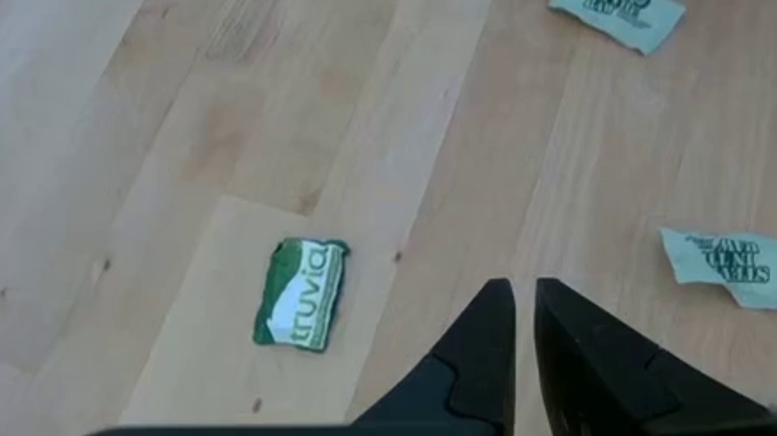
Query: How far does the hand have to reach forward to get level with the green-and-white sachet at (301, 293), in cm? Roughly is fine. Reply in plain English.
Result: Depth-wise, along the approach, the green-and-white sachet at (301, 293) lies in front of the fingers by 11 centimeters.
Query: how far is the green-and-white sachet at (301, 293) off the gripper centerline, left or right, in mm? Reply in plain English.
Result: Lining my fingers up with the green-and-white sachet at (301, 293) takes a sideways move of 79 millimeters to the left.
